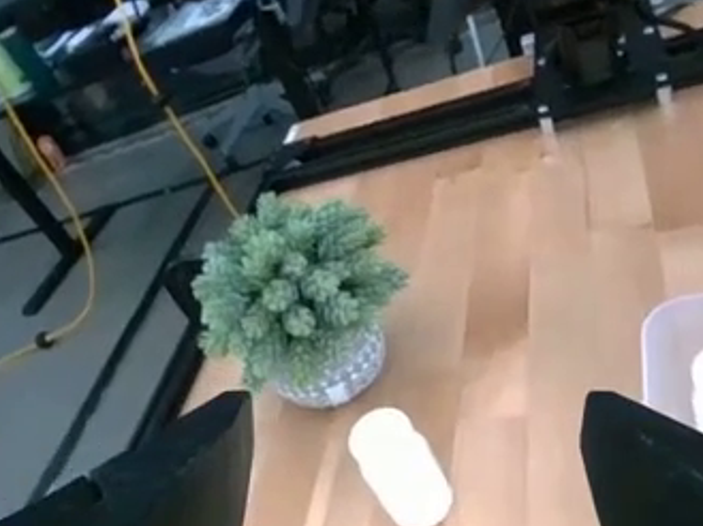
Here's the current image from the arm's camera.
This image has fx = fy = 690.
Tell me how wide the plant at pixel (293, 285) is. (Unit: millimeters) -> approximately 142 millimeters
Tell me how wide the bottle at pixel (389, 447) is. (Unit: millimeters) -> approximately 40 millimeters
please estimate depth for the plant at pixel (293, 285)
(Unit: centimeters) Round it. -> approximately 45 centimeters
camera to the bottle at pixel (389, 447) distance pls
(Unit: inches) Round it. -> approximately 15 inches
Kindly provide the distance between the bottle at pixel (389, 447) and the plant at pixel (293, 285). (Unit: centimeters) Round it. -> approximately 13 centimeters
